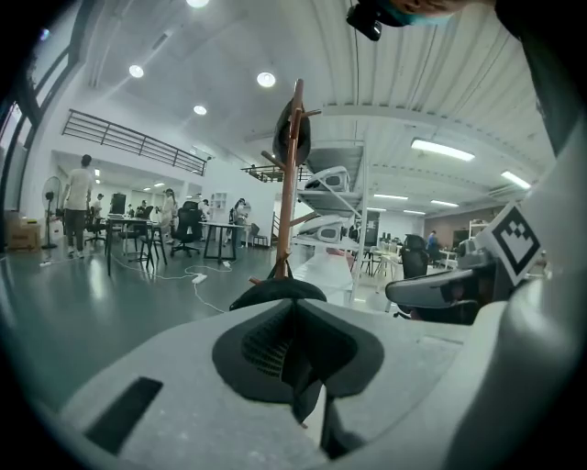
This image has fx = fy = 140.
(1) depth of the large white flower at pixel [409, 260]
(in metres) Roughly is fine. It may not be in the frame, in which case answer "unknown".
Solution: unknown
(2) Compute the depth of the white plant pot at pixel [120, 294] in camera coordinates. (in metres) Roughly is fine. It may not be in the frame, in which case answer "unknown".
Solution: unknown
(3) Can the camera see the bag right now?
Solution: yes
